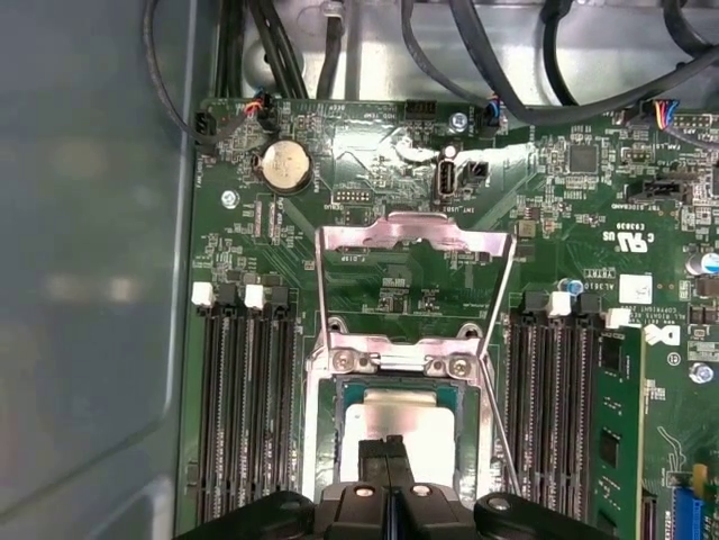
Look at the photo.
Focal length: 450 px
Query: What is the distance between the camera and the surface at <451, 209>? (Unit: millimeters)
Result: 184
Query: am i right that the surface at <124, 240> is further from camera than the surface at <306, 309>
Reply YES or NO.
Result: NO
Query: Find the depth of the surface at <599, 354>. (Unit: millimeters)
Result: 172
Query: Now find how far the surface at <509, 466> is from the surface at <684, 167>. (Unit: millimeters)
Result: 142
